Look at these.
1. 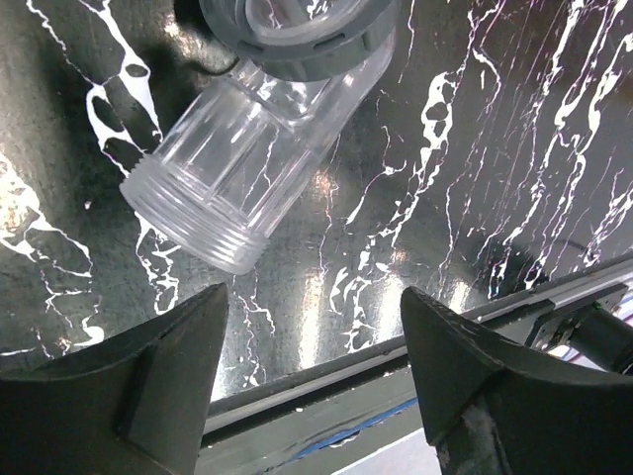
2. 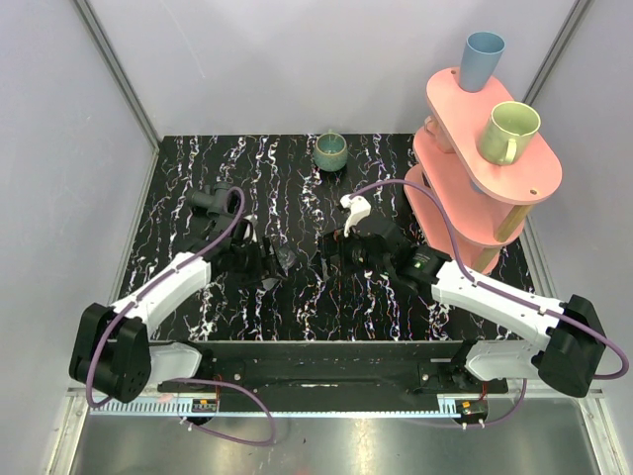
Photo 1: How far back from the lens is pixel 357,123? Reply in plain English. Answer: It's roughly 20.0 centimetres from the lens.
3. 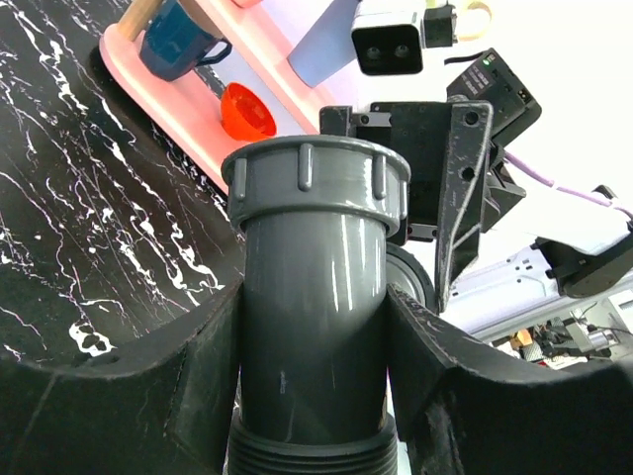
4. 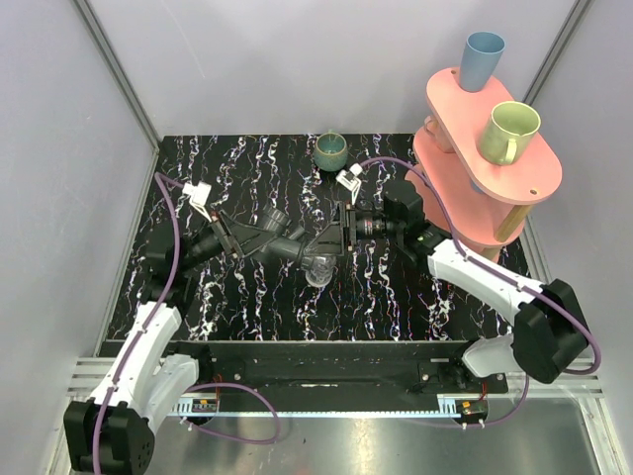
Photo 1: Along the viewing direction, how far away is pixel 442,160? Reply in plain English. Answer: Estimated at 24.3 centimetres.
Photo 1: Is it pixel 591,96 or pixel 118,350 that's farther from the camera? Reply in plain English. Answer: Pixel 591,96, it's more distant.
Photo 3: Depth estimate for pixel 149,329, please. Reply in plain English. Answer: Close to 40.1 centimetres.
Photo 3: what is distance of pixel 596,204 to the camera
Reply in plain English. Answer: Close to 42.8 centimetres.
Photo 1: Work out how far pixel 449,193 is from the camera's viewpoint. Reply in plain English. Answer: I'd say 26.2 centimetres.
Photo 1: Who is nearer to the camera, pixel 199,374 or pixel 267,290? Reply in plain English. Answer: Closer: pixel 199,374
